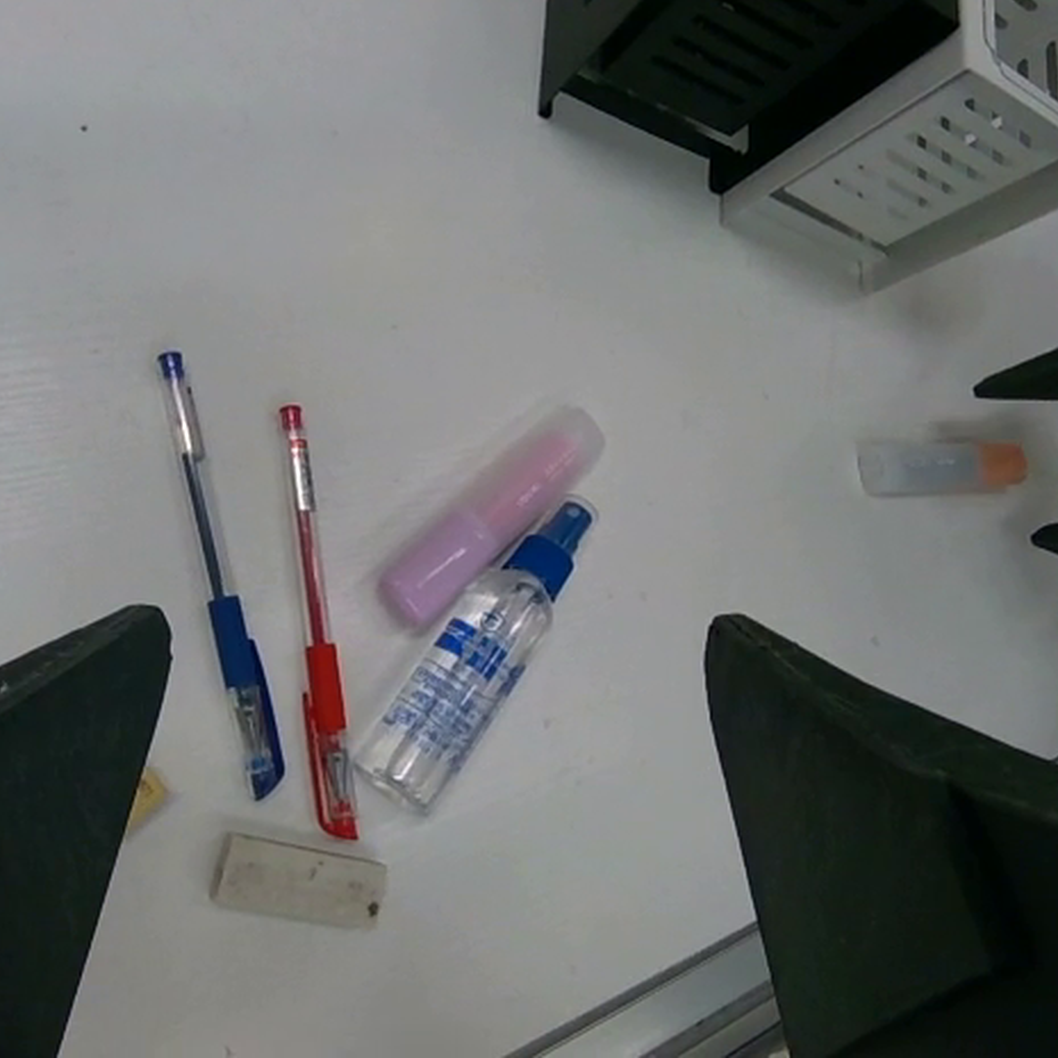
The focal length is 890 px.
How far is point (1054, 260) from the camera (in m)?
0.57
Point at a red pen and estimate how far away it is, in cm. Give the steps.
Location: (324, 711)
Endpoints: (292, 405), (337, 835)
Span in pixels = sqrt((337 - 292)^2 + (835 - 405)^2) = 432 px
Real span: about 14.5 cm
Distance = focal length * real span / span in pixels = 890 * 14.5 / 432 = 29.9 cm
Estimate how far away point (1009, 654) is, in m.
0.47
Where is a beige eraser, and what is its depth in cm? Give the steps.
Location: (269, 877)
Endpoints: (220, 868), (380, 900)
Span in pixels = sqrt((380 - 220)^2 + (900 - 868)^2) = 163 px
Real span: about 5.3 cm
Distance = focal length * real span / span in pixels = 890 * 5.3 / 163 = 28.9 cm
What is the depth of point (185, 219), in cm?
30.7
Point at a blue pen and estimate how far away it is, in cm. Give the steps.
Location: (237, 654)
Endpoints: (163, 353), (272, 790)
Span in pixels = sqrt((272 - 163)^2 + (790 - 353)^2) = 450 px
Real span: about 14.6 cm
Distance = focal length * real span / span in pixels = 890 * 14.6 / 450 = 28.9 cm
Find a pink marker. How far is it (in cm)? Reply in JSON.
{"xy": [547, 465], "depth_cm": 34.4}
